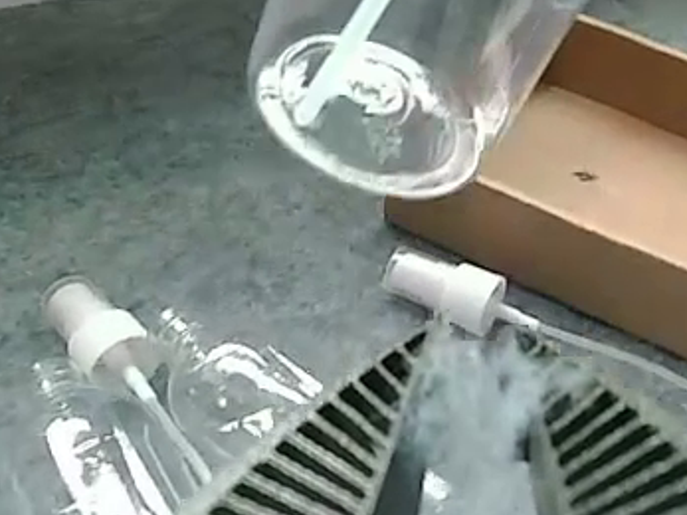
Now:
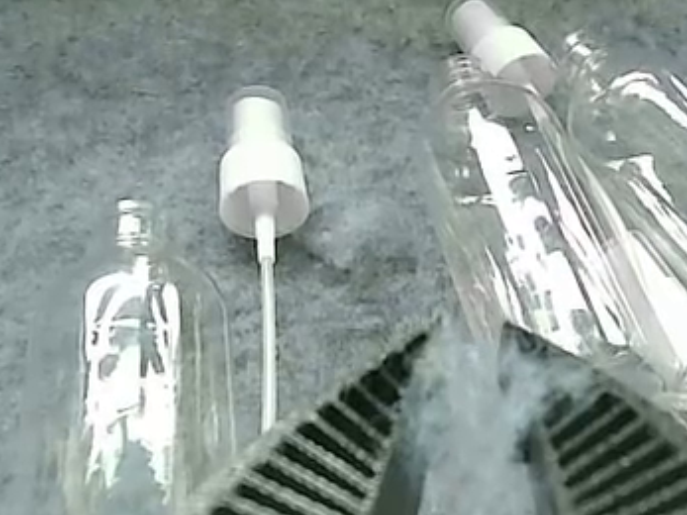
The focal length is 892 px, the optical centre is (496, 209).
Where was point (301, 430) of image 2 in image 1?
on the gripper
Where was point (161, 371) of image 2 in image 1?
out of view
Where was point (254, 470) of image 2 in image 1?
on the gripper
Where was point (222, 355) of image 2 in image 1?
out of view
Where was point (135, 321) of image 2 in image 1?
out of view
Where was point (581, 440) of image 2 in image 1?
on the gripper
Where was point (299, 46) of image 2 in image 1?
out of view
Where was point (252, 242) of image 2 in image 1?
out of view
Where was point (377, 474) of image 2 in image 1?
on the gripper
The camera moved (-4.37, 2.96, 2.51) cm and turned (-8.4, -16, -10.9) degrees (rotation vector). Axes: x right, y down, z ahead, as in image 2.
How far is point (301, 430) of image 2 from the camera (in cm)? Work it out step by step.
Same point in image 1: it moves with the camera, so can't triangulate
Estimated depth ≈ 10.9 cm
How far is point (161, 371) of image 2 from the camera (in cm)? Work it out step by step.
Same point in image 1: out of view, so can't triangulate
Estimated depth ≈ 21.2 cm
